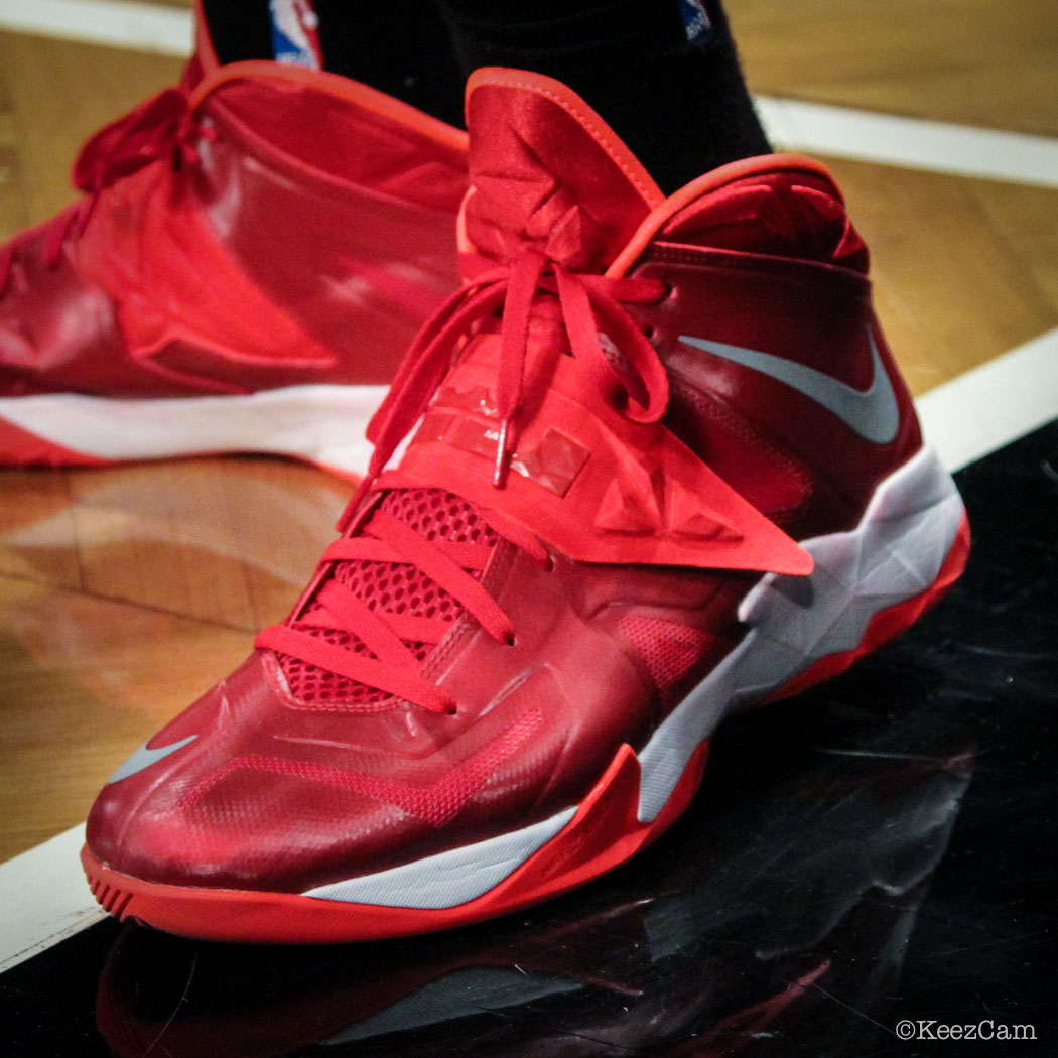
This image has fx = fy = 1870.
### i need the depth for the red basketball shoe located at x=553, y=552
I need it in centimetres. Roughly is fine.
54

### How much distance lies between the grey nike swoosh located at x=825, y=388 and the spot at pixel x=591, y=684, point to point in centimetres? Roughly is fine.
12

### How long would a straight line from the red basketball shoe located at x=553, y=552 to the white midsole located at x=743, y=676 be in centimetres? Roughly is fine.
8

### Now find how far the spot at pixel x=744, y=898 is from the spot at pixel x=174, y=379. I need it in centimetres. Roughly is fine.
33

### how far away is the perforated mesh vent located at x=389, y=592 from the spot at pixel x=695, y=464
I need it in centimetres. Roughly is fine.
10

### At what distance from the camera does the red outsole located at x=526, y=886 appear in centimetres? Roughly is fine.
53

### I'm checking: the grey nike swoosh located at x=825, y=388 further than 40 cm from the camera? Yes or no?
yes

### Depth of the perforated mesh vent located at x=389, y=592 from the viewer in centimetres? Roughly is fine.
54

